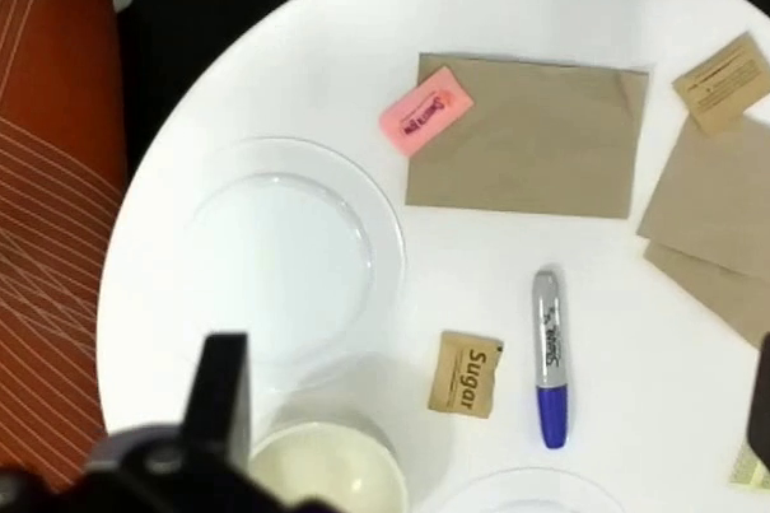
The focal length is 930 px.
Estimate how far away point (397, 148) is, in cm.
65.0
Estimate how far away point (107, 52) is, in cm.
95.2
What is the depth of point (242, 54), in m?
0.631
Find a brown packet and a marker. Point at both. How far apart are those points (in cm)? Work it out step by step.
Brown packet: pixel (467, 376), depth ≈ 69.7 cm
Marker: pixel (551, 354), depth ≈ 68.1 cm
Offset in the image plane ≈ 6.1 cm
Depth offset = 69.7 - 68.1 = 1.6 cm
Distance = √(offset in the image plane² + depth offset²) = √(6.1² + 1.6²) = 6.3 cm
